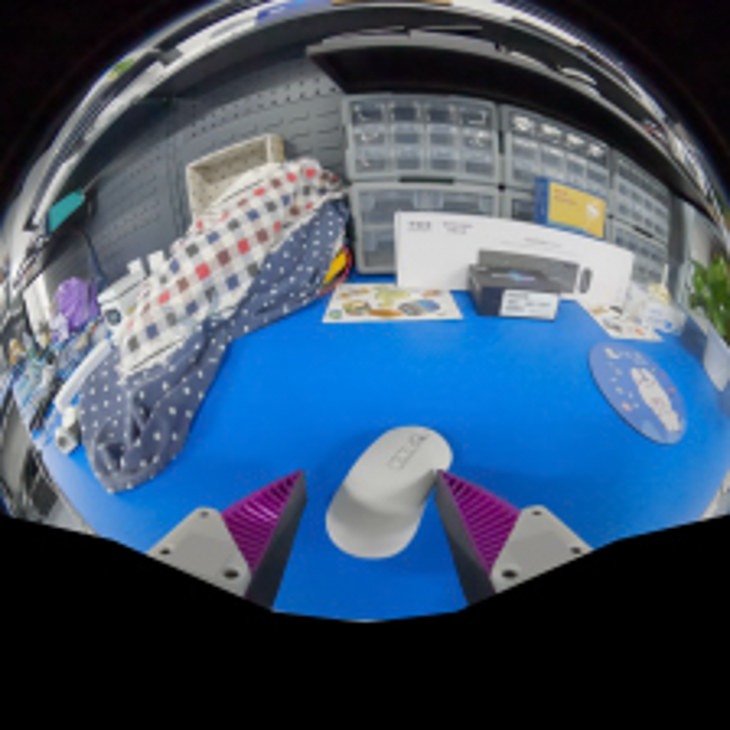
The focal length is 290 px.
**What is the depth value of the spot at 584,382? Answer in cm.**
27.5

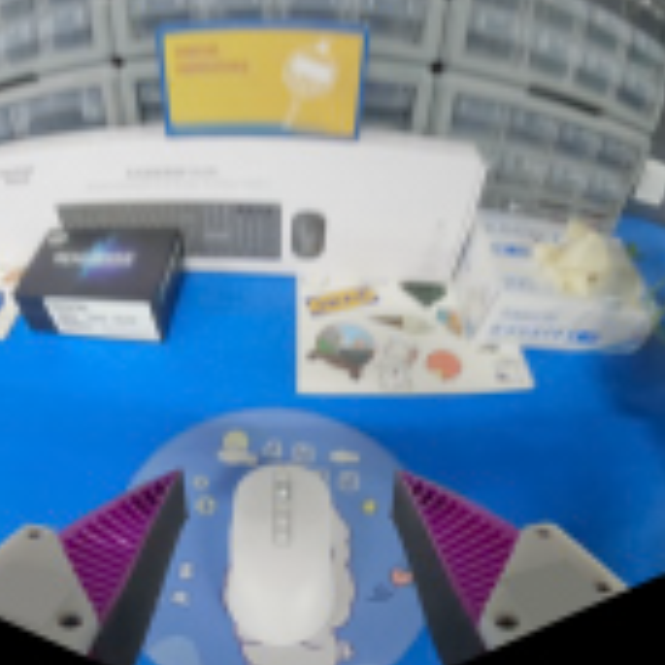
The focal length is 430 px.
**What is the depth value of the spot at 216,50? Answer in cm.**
24.2

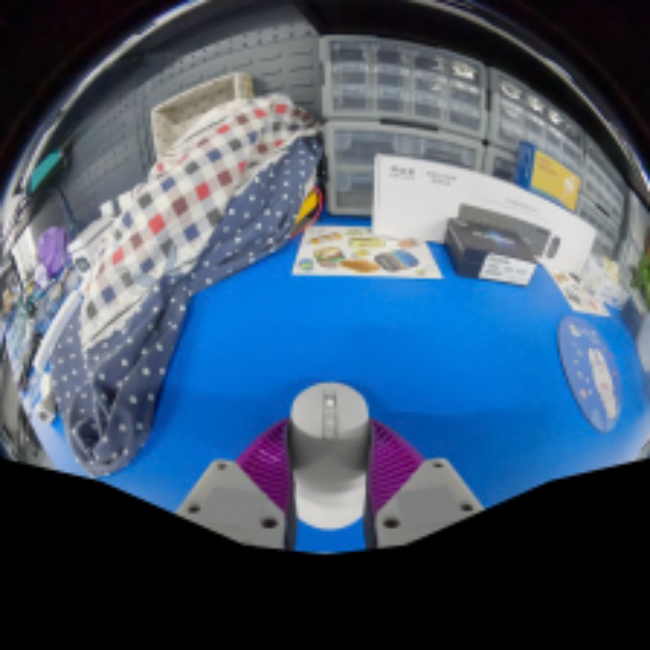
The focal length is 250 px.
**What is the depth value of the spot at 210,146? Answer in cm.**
25.1

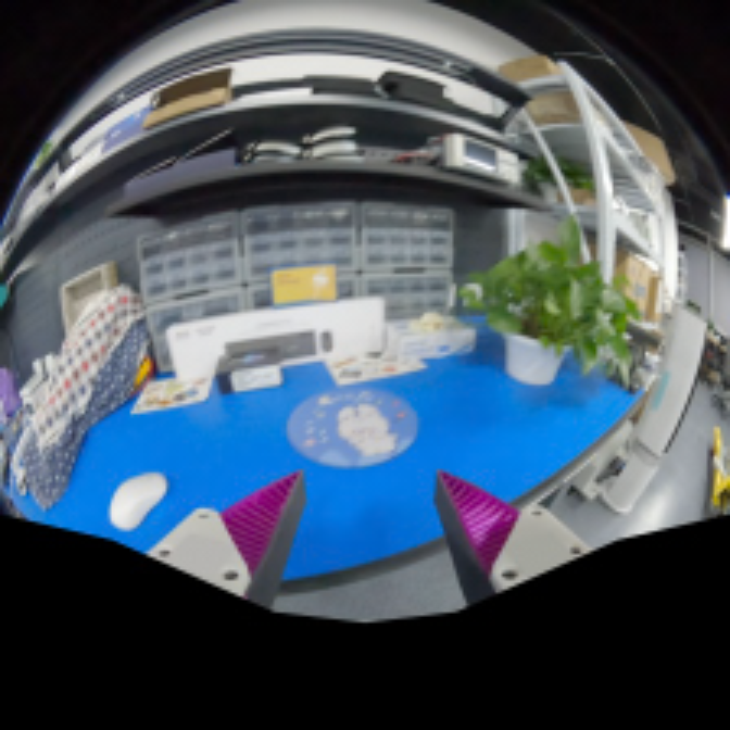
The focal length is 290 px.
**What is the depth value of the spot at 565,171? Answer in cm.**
64.6

